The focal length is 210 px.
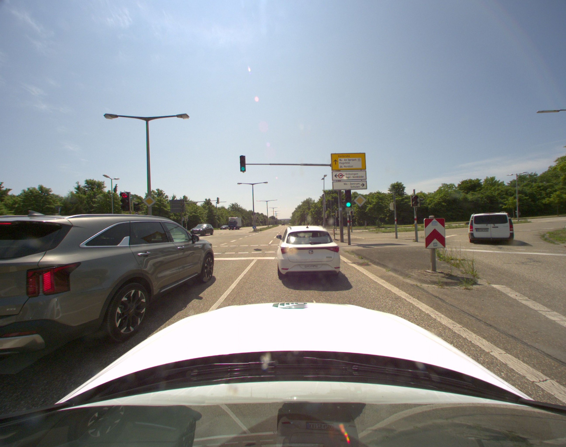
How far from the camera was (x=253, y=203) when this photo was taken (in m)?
39.2

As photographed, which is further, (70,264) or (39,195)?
(39,195)

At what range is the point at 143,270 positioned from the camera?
315 cm

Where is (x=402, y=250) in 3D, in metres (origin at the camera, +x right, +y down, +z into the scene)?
(5.24, 1.26, 9.55)

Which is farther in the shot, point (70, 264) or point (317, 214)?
point (317, 214)

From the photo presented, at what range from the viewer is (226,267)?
7.56m

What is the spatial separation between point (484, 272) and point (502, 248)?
22.9ft

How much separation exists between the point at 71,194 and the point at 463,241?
224ft

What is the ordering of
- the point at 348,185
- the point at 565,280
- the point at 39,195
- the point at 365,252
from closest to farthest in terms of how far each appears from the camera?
the point at 565,280 → the point at 365,252 → the point at 348,185 → the point at 39,195

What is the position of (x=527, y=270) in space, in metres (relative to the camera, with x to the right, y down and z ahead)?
(6.81, 1.34, 6.00)

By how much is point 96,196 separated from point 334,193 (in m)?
57.8

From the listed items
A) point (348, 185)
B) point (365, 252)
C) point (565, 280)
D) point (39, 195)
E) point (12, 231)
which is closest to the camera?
point (12, 231)

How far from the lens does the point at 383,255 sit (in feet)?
27.9

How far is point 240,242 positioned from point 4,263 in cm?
1609

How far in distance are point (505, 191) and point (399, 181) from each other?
3006 centimetres

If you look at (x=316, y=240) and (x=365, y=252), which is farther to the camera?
(x=365, y=252)

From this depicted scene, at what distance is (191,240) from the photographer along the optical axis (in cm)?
493

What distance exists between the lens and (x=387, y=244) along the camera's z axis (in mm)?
13247

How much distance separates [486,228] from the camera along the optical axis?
12.1 meters

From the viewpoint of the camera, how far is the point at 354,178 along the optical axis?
15.5 m

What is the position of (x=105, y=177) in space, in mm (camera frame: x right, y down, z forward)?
(-21329, -5193, 24871)

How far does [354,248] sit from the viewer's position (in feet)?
38.2

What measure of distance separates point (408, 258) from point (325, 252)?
417cm
